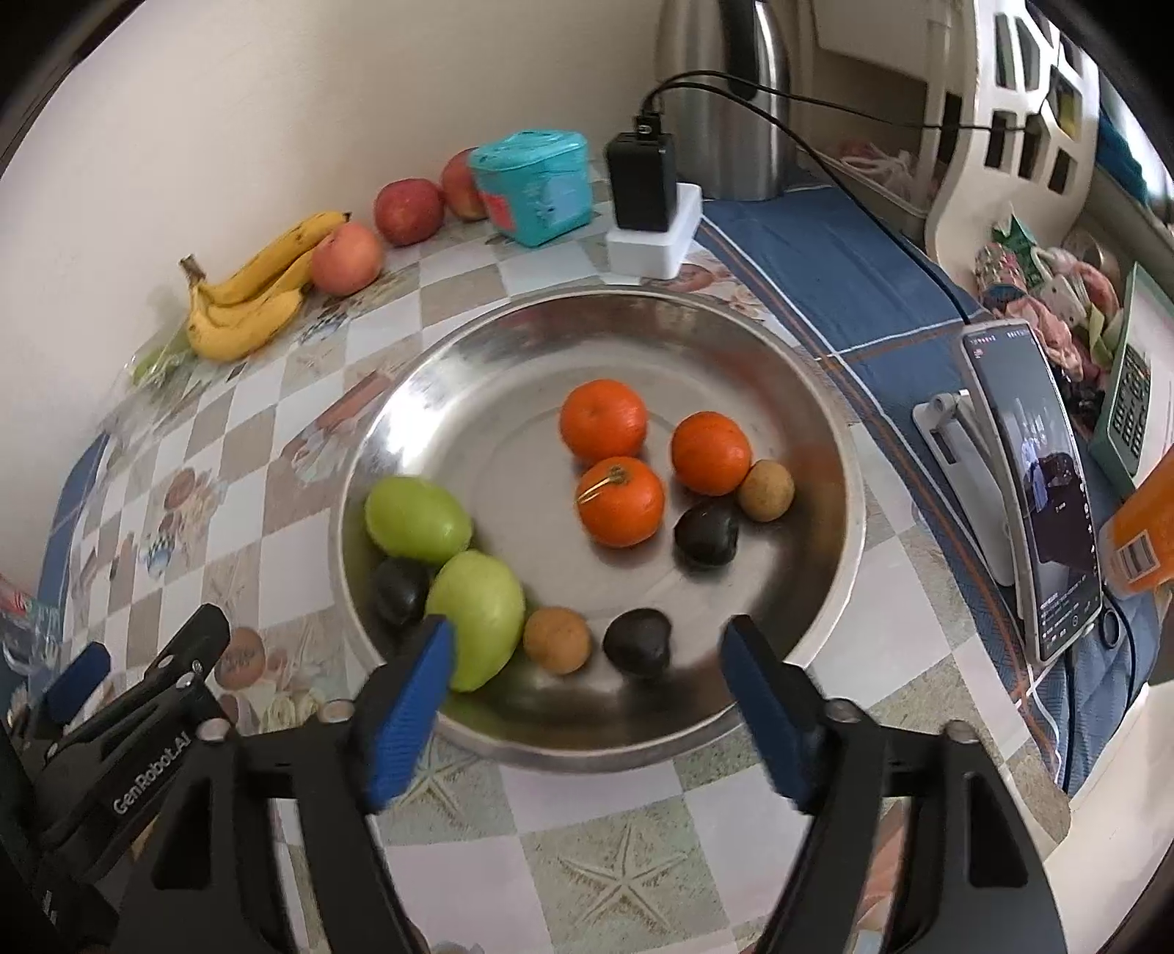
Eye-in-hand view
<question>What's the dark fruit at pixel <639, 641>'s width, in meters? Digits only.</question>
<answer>0.025</answer>
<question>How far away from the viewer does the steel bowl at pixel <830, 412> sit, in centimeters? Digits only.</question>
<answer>16.9</answer>
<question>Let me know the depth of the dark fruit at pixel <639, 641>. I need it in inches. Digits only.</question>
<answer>6.1</answer>
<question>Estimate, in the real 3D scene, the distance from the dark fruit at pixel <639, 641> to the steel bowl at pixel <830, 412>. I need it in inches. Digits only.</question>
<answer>4.8</answer>
